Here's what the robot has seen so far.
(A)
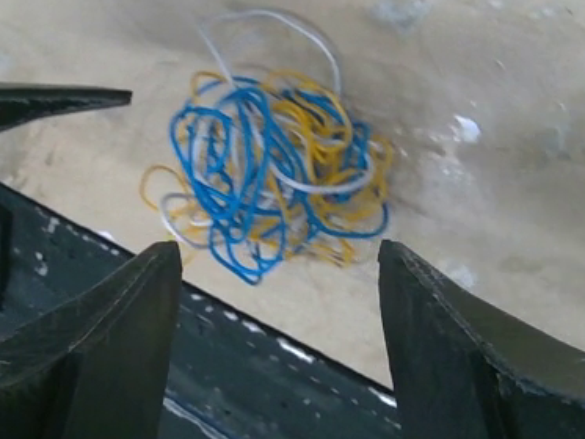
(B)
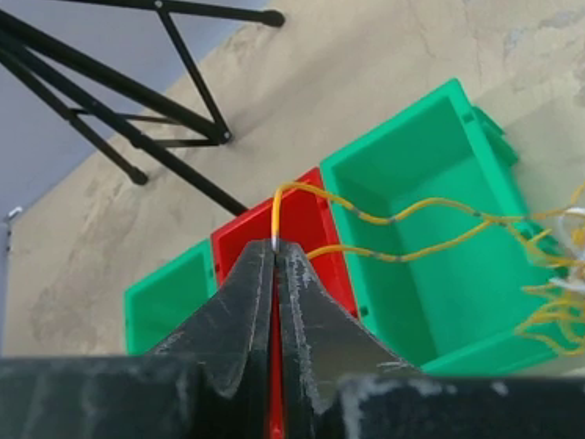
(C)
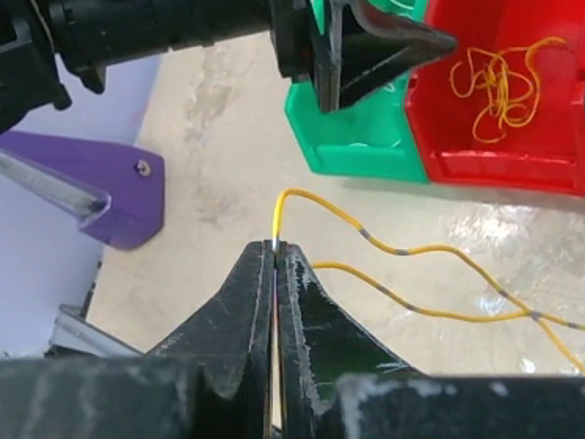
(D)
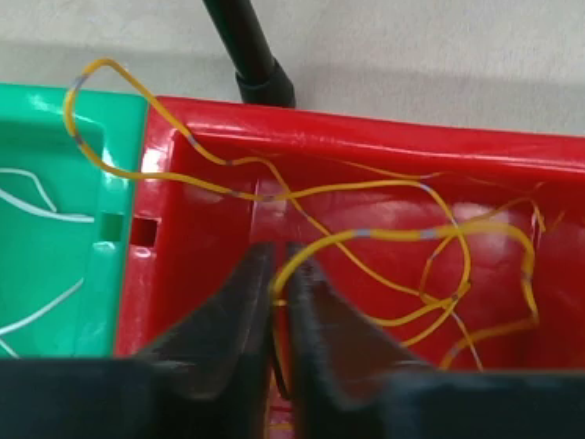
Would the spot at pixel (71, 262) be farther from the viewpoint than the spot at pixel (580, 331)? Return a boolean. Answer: True
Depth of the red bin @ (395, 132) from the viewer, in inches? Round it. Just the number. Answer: 6
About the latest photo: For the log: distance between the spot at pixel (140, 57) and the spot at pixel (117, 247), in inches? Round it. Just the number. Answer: 4
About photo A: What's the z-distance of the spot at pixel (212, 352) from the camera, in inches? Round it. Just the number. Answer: 12
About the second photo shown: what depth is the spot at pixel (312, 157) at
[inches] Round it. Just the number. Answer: 23
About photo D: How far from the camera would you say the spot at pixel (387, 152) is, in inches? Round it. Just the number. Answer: 6
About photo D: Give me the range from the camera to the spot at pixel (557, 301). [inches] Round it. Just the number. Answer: 7
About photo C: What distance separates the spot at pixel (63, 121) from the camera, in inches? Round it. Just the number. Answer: 33
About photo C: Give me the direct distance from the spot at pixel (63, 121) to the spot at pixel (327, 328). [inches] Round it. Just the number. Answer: 32
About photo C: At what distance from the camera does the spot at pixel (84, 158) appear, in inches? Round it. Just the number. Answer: 27
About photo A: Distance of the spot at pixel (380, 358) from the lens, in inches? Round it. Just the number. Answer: 10
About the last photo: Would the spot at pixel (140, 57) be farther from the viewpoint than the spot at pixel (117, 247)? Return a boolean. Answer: True
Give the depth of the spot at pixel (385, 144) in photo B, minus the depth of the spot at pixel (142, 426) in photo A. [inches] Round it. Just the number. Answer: 13
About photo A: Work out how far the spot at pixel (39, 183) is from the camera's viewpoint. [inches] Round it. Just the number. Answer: 14
